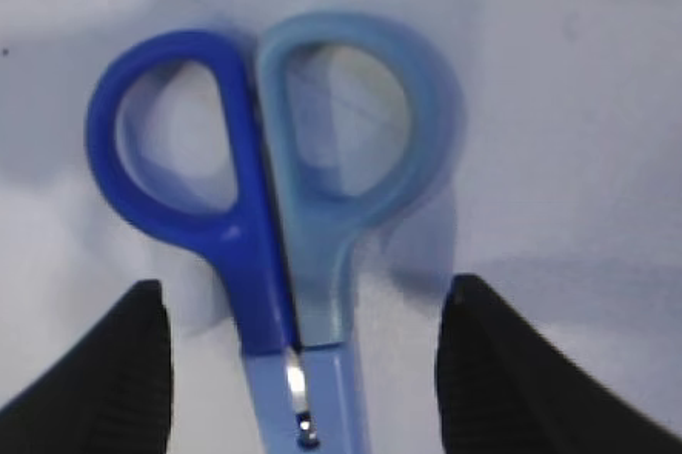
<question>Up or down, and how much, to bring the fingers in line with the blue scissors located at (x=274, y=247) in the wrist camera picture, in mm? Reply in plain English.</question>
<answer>Shift 8 mm up to line up.</answer>
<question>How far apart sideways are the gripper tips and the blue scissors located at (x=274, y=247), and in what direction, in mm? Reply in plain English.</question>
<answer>Around 4 mm left.</answer>
